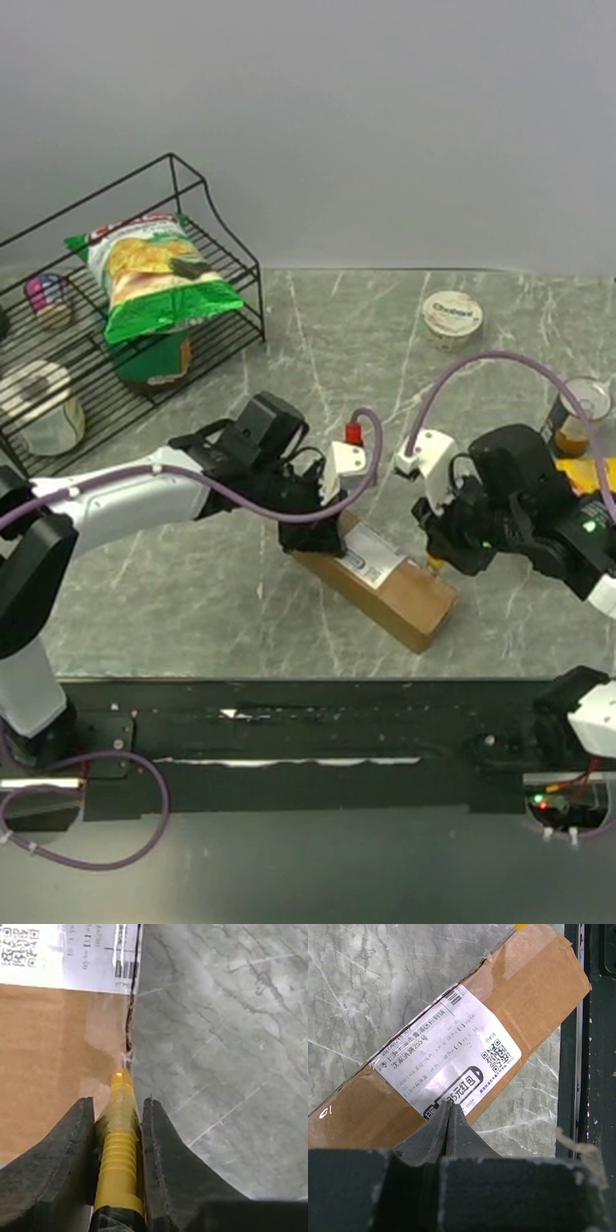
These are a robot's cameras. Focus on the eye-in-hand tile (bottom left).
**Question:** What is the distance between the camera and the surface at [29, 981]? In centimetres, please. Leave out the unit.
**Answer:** 20.9

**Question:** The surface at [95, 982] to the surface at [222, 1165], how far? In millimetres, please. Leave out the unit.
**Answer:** 159

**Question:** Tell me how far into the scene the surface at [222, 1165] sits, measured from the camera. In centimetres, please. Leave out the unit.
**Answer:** 31.8

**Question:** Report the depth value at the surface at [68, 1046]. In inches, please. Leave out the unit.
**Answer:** 8.5

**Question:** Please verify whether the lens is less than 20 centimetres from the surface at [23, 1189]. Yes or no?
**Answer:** yes

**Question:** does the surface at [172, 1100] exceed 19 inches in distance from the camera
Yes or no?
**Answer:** no

